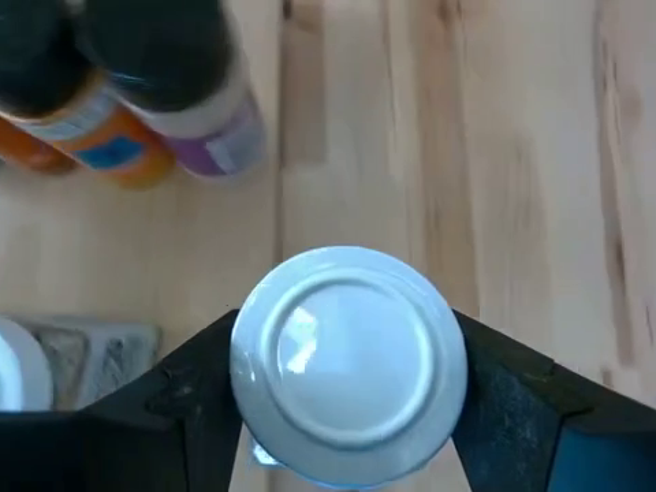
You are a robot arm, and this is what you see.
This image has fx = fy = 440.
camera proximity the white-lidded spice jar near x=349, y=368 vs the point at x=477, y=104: white-lidded spice jar near x=349, y=368
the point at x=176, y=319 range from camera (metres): 0.222
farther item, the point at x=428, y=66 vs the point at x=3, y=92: point at x=428, y=66
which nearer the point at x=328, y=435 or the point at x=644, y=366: point at x=328, y=435
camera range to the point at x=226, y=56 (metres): 0.138
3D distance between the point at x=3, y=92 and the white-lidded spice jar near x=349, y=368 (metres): 0.130
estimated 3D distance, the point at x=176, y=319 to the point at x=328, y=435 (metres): 0.165
